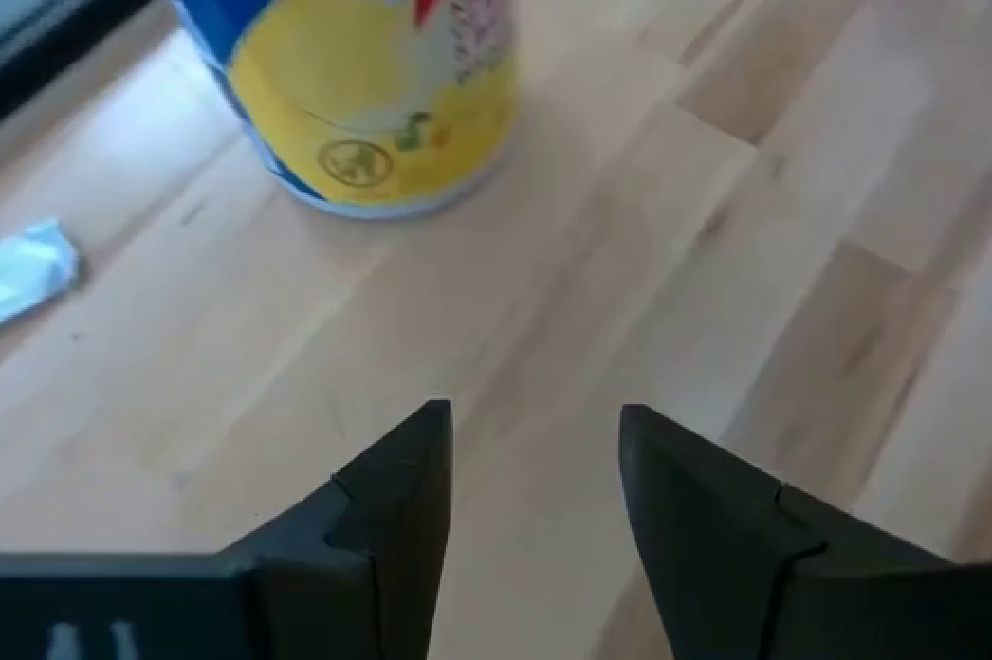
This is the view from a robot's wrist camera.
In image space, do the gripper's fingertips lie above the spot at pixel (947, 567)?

Yes.

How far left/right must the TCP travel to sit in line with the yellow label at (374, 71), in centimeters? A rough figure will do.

Left: 4 centimeters.

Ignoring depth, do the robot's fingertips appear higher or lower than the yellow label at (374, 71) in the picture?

Lower.

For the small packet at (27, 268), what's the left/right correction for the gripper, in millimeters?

Left: 190 millimeters.

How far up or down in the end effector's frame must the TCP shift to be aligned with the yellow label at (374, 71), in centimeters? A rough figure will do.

Up: 7 centimeters.

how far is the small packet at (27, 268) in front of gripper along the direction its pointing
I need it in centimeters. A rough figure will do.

13 centimeters.

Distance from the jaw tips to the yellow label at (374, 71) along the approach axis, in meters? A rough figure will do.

0.09 meters.

